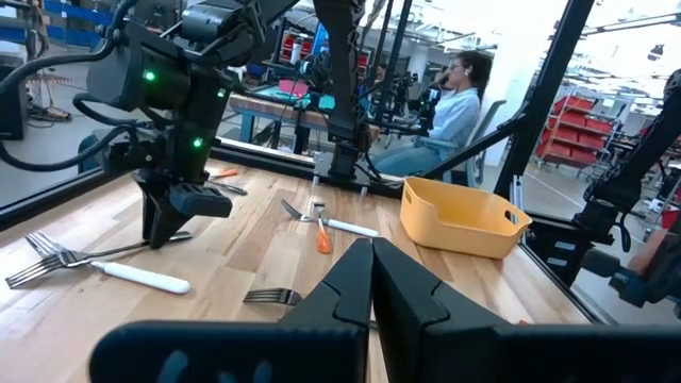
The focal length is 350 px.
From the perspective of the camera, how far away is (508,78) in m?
3.903

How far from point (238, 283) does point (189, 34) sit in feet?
0.887

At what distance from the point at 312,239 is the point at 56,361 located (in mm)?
314

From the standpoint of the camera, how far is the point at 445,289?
0.070 meters

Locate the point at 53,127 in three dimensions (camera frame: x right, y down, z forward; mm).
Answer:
(-2712, -633, 3199)

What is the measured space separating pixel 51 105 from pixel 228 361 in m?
4.731

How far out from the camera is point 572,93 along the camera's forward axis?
4.503 m

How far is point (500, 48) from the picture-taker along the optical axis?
12.757ft

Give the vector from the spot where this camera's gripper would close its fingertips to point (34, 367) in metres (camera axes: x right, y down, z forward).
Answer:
(-0.228, 0.103, 0.132)

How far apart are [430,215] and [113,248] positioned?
42.7cm

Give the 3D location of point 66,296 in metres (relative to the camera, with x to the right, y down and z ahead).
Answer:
(-0.248, 0.091, 0.306)

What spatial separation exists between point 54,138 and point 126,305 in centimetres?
352.9

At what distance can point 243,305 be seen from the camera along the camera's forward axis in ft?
1.140

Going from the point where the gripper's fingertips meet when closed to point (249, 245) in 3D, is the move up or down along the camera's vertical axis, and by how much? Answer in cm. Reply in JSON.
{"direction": "down", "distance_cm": 4.8}

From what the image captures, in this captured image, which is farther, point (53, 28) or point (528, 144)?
point (53, 28)

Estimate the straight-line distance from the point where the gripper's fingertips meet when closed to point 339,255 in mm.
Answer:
382

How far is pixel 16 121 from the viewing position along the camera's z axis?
2749 millimetres

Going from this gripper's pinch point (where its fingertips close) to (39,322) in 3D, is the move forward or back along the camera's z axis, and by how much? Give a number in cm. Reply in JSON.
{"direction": "forward", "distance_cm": 16.6}

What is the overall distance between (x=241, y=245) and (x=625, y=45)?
18.287 ft

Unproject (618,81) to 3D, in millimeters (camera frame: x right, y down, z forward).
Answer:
(3517, -1442, 4343)

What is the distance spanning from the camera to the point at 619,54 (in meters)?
4.265

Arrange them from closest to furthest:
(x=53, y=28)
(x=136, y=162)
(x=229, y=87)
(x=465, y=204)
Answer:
(x=136, y=162)
(x=229, y=87)
(x=465, y=204)
(x=53, y=28)

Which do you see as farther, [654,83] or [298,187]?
[654,83]

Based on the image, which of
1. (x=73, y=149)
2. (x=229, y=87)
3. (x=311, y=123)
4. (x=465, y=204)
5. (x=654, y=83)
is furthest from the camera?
(x=654, y=83)

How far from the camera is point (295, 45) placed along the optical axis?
3062 millimetres

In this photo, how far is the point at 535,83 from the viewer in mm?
691

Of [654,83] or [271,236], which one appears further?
[654,83]
